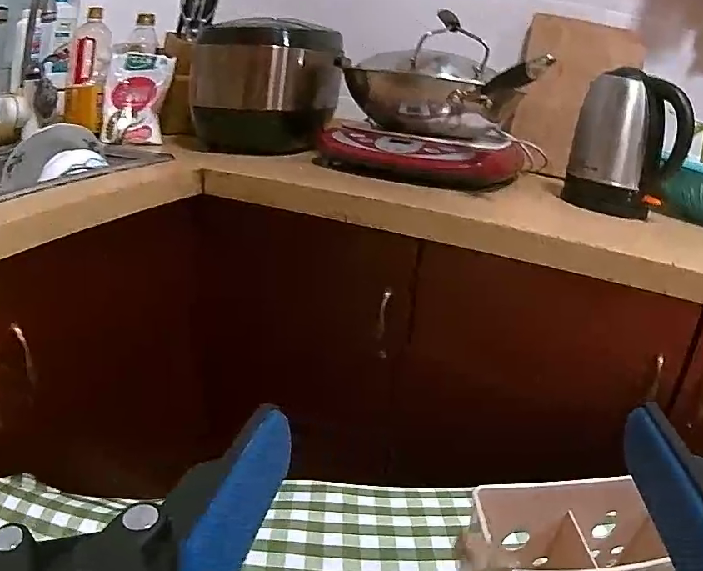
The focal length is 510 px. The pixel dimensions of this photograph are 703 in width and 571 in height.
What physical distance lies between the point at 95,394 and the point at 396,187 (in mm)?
504

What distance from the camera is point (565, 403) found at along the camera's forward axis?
0.611 metres

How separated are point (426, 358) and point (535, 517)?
16.95 inches

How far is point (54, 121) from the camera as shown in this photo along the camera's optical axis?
0.865 m

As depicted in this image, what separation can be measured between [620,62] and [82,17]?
3.984 ft

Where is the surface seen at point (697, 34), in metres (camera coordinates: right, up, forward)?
(0.701, 0.542, 0.806)

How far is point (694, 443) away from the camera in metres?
0.549

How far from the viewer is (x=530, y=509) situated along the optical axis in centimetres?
24.4

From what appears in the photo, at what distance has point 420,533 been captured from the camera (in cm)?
38.2

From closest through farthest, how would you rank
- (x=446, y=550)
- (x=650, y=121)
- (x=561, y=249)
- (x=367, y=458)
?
(x=446, y=550)
(x=561, y=249)
(x=650, y=121)
(x=367, y=458)

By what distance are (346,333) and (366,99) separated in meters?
0.377

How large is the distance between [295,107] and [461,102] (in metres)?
0.290

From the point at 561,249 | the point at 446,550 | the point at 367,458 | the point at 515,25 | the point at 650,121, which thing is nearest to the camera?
the point at 446,550

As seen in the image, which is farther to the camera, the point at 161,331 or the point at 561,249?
the point at 161,331

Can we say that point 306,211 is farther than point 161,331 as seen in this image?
No

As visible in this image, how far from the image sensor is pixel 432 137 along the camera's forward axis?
77.8cm

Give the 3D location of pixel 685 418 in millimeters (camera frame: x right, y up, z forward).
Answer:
(423, -179, 546)

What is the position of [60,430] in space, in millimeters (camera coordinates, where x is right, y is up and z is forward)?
(-380, -179, 561)

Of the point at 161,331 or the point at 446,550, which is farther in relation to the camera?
the point at 161,331

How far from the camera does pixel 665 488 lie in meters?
0.085

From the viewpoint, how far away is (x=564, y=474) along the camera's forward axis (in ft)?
2.111

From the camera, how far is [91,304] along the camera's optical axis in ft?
1.958

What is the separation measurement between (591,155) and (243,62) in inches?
22.74
